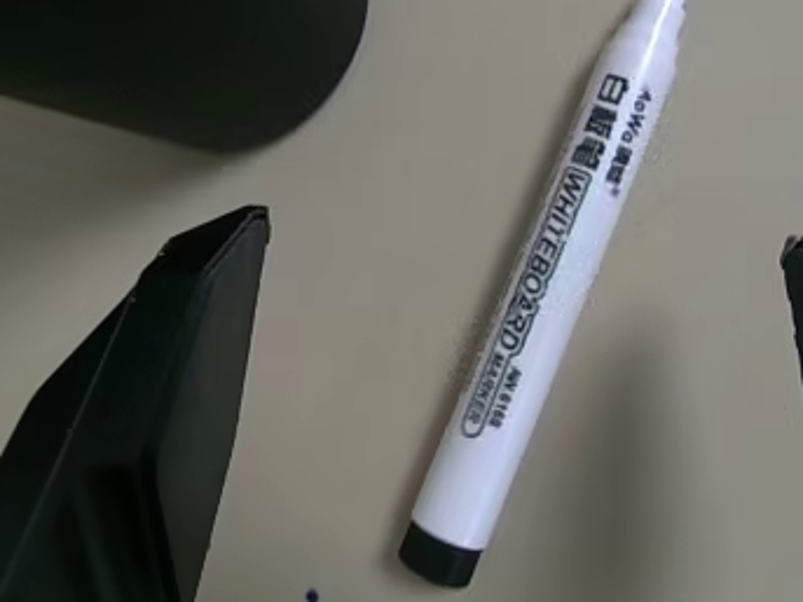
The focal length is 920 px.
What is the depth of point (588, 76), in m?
0.171
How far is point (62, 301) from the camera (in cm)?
20.1
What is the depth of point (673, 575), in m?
0.156
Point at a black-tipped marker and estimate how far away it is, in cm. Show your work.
Pixel: (548, 279)
Edges: (520, 252), (593, 282)
Apparent size = √((593 - 520)² + (282 - 252)²) = 79 px
Real size ≈ 1.4 cm
Distance from the camera = focal length × real size / apparent size = 920 × 1.4 / 79 = 16.3 cm
